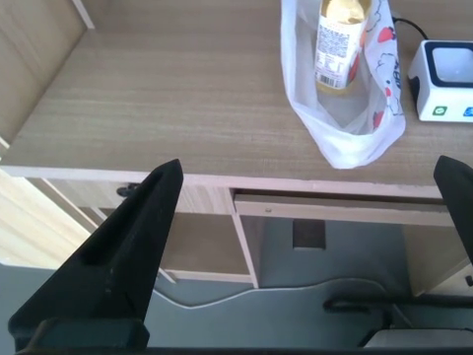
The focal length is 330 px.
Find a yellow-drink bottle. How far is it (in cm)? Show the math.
Pixel: (336, 44)
Endpoints: (316, 39), (362, 46)
Size in the image = sqrt((362 - 316)^2 + (46 - 39)^2) = 47 px
Actual size: about 6.7 cm
Depth = focal length * actual size / size in the image = 330 * 6.7 / 47 = 47.0 cm
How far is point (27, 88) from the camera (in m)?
0.527
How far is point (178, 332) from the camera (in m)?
1.029
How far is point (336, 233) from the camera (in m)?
1.203
